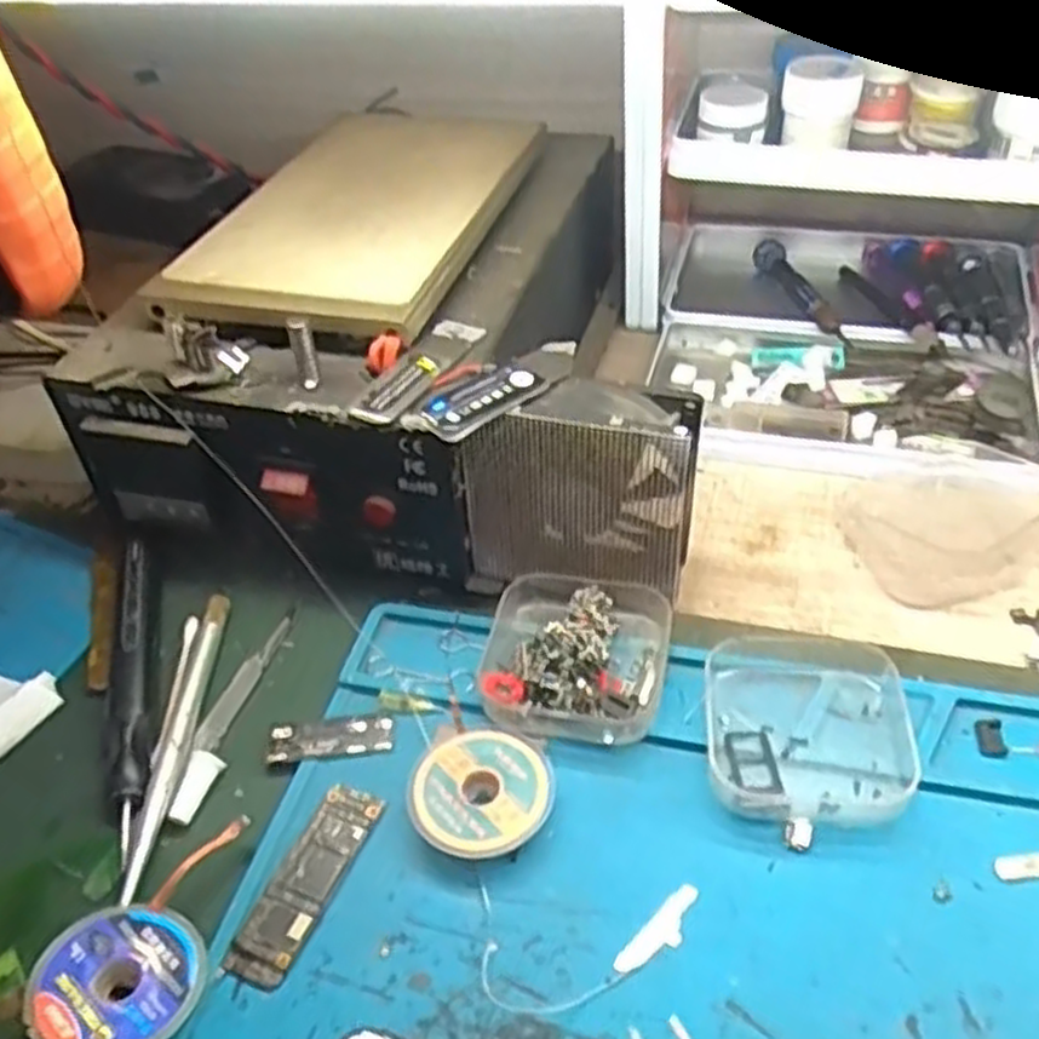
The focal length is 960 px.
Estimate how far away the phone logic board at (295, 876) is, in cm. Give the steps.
Endpoints: (358, 791), (244, 982)
Real span ≈ 6.8 cm
Span in the image = √((358 − 244)² + (982 − 791)²) = 222 px
Distance = focal length × real span ÷ span in the image = 960 × 6.8 ÷ 222 = 29.4 cm
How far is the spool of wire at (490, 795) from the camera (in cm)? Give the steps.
Endpoints: (407, 795), (554, 795)
Real span ≈ 4.7 cm
Span in the image = 554 − 407 = 147 px
Distance = focal length × real span ÷ span in the image = 960 × 4.7 ÷ 147 = 30.7 cm
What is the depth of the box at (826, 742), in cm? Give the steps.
Endpoints: (706, 730), (914, 730)
Real span ≈ 6.8 cm
Span in the image = 914 − 706 = 208 px
Distance = focal length × real span ÷ span in the image = 960 × 6.8 ÷ 208 = 31.4 cm
